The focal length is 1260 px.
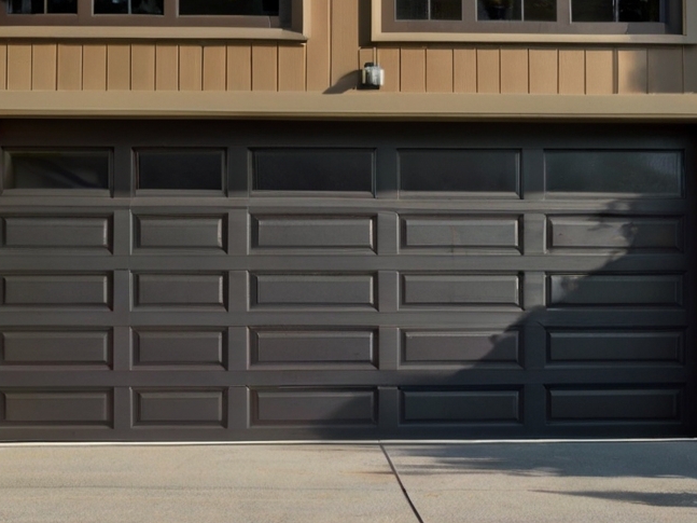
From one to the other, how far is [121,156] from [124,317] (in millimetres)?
1153

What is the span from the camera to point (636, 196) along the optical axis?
30.0 ft

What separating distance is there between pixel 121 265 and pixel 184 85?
53.7 inches

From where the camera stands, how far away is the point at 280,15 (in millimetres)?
9055

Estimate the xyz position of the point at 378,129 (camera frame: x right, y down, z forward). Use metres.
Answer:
(0.22, -0.96, 9.14)

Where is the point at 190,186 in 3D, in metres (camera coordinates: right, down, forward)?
(-1.14, -0.54, 9.15)

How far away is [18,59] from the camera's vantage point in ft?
29.6

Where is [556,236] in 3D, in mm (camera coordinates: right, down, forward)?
(1519, -182, 9120)

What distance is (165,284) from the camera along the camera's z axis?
9.10m

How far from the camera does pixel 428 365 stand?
910 cm

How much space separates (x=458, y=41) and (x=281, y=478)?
342 cm

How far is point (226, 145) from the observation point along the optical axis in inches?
359

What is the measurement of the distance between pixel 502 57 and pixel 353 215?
5.10 ft

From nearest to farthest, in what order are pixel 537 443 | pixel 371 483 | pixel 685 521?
pixel 685 521 → pixel 371 483 → pixel 537 443

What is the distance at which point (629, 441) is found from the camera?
9048mm

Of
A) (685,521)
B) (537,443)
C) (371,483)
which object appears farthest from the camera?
(537,443)

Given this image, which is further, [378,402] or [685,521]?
[378,402]

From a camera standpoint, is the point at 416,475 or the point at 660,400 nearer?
the point at 416,475

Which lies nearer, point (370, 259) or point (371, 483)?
point (371, 483)

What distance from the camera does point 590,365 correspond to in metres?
9.11

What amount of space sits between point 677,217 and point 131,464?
427cm

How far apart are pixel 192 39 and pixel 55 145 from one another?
4.12 ft

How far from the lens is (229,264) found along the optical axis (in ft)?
29.8
